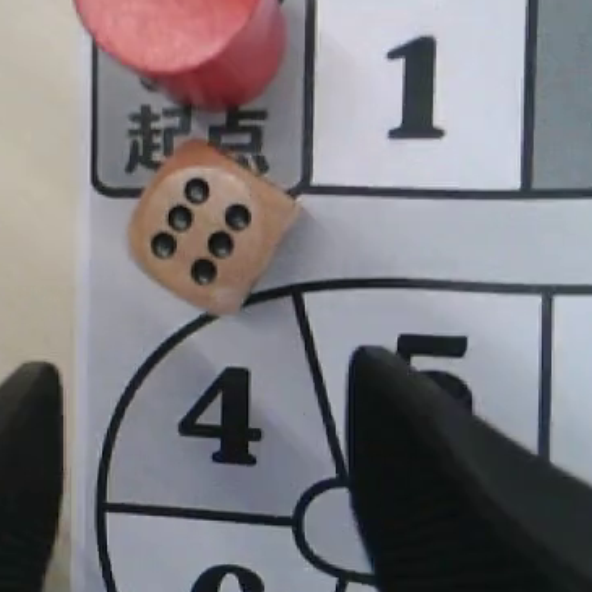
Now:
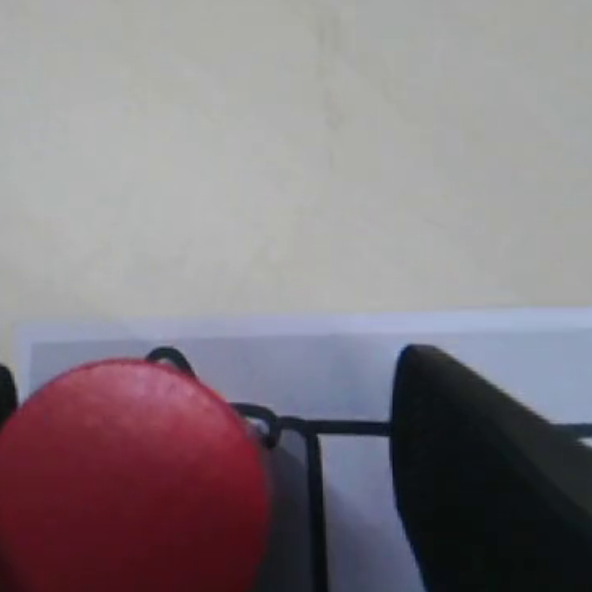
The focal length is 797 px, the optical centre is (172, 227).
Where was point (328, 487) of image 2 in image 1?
[319, 31]
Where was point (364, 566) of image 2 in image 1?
[342, 87]
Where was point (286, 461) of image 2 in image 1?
[290, 16]
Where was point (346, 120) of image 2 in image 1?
out of view
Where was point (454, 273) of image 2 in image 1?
out of view
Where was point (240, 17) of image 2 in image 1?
out of view
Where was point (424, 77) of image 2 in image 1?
out of view
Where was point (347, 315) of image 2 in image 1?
out of view
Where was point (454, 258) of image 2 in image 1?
out of view
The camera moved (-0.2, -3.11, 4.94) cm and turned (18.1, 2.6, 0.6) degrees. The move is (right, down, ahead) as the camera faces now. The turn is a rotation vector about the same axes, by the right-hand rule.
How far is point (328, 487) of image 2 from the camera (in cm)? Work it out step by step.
In image 1: (319, 31)
Lens distortion: small
Without the rotation = (319, 31) rotated by (-18.1, -2.6, -0.6) degrees = (278, 286)
Disparity in y = 286 - 487 = -201 px
Pixels from centre = 286 - 227 = 59 px
Depth = (focal length * move down - pixels from centre * move ahead) / disparity = (797 * (-3.11) - 59 * 4.94) / (-201) = (-2478.67 - 291.46) / (-201) = -2770.13 / (-201) = 13.8 cm
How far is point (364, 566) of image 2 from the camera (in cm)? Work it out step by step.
In image 1: (342, 87)
Lens distortion: small
Without the rotation = (342, 87) rotated by (-18.1, -2.6, -0.6) degrees = (303, 340)
Disparity in y = 340 - 566 = -226 px
Pixels from centre = 340 - 227 = 113 px
Depth = (focal length * move down - pixels from centre * move ahead) / disparity = (797 * (-3.11) - 113 * 4.94) / (-226) = (-2478.67 - 558.22) / (-226) = -3036.89 / (-226) = 13.4 cm
